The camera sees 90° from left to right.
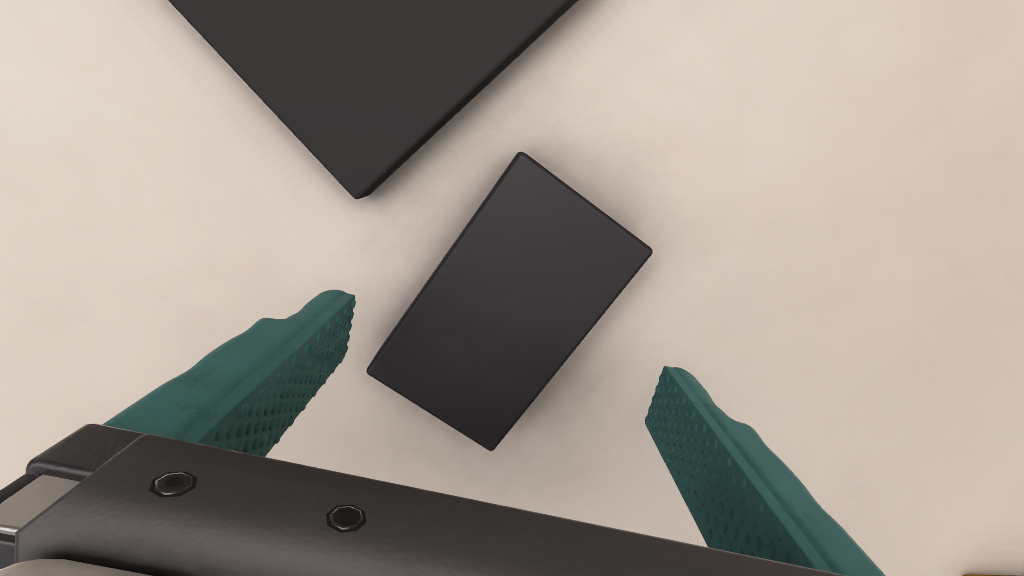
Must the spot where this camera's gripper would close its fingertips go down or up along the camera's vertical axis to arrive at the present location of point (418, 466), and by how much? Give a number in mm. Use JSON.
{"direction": "down", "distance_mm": 63}

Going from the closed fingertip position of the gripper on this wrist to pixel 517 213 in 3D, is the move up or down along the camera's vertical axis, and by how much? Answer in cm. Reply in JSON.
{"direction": "up", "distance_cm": 5.4}

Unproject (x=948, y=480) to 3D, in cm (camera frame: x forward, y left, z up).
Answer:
(26.0, -22.1, -9.7)

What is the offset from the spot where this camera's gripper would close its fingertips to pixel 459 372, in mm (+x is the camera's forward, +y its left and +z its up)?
(28, 19, -9)

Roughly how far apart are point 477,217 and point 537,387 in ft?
0.245

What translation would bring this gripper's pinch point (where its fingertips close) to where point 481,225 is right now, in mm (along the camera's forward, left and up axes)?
(12, 9, 50)

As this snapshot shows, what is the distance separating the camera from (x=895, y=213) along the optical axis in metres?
0.225

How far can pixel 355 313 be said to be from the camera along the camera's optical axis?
0.234 meters

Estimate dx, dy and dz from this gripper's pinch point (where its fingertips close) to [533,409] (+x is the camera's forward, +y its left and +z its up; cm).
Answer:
(6.4, -1.3, -3.2)

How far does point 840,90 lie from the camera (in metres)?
0.211

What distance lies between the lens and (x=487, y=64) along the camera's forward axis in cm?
19.1

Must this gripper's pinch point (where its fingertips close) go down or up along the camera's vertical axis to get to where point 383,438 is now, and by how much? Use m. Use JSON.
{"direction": "down", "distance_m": 0.047}

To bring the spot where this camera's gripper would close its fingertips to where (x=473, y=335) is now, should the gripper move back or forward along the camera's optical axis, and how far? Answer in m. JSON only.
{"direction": "forward", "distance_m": 0.024}

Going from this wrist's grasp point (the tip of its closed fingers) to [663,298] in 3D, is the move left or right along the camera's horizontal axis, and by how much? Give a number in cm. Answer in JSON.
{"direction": "right", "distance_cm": 7.1}

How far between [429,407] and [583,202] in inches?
4.15

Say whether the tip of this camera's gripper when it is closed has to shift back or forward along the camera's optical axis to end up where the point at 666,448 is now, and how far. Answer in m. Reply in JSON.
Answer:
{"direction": "back", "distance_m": 0.018}

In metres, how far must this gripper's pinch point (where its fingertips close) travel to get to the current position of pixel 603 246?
0.059

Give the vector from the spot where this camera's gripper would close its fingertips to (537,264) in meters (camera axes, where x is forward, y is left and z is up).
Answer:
(0.017, -0.012, 0.035)

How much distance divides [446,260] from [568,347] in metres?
0.061

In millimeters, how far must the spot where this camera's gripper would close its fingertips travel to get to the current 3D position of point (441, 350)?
37
